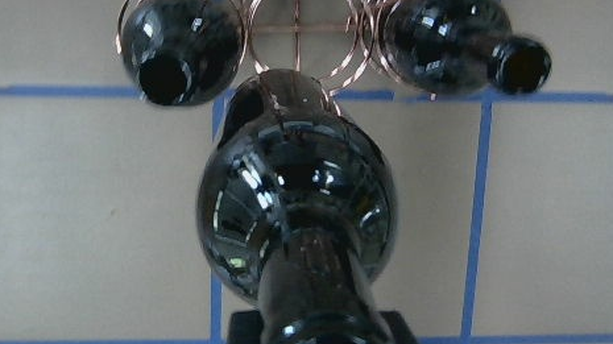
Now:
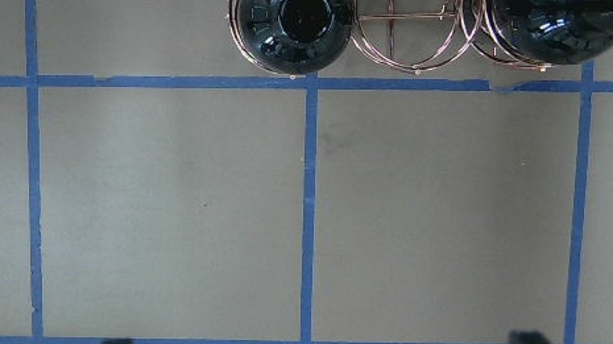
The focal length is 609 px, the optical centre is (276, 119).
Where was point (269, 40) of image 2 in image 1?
hidden
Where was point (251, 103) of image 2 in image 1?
[156, 112]
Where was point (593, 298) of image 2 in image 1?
[489, 294]
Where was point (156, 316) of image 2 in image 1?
[66, 320]
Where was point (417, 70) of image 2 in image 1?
hidden
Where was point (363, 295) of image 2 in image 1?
hidden
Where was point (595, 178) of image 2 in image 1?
[493, 183]
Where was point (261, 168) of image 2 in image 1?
[168, 176]
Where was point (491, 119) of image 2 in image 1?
[394, 127]
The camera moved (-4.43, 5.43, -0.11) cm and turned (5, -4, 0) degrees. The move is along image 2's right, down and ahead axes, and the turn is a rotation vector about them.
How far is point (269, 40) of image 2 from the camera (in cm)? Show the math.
In image 1: hidden, so can't triangulate
Estimated depth ≈ 35.6 cm
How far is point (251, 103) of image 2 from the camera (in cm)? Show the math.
In image 1: (156, 112)
Lens distortion: small
Corrected for the turn = (156, 112) rotated by (-5, 4, 0) degrees = (199, 165)
Disparity in y = 165 − 103 = 62 px
Pixels from centre = 165 − 119 = 46 px
Depth = (focal length × move down − pixels from centre × move ahead) ÷ disparity = (609 × 5.43 − 46 × (-0.11)) ÷ 62 = (3306.87 − (-5.06)) ÷ 62 = 3311.93 ÷ 62 = 53.4 cm
